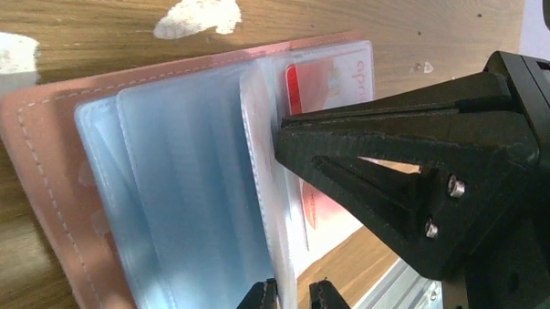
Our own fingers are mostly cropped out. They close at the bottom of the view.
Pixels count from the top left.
Move the jaws to point at the flat salmon-pink folding card holder located at (46, 190): how far each way in meters? Number only. Use signs: + is right and down.
(-0.060, -0.032)

